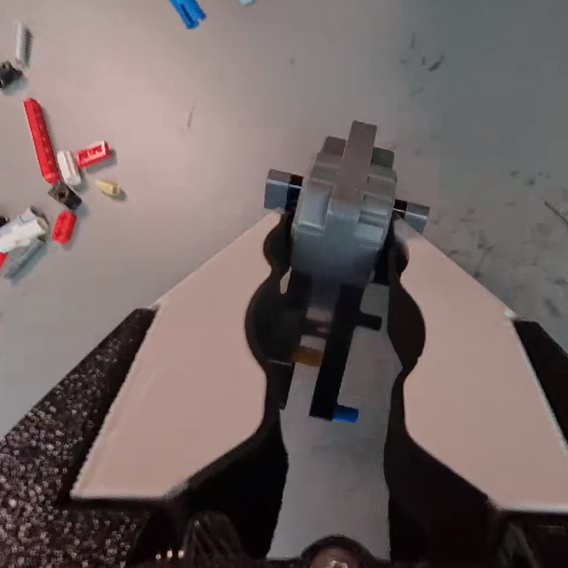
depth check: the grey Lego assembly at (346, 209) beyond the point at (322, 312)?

No.

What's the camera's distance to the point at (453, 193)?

17.8cm.

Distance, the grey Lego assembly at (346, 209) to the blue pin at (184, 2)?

5.6cm.

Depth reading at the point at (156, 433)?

7.5cm.

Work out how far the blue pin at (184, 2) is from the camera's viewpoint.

9.9cm.

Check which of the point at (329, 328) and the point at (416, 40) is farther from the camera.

The point at (416, 40).

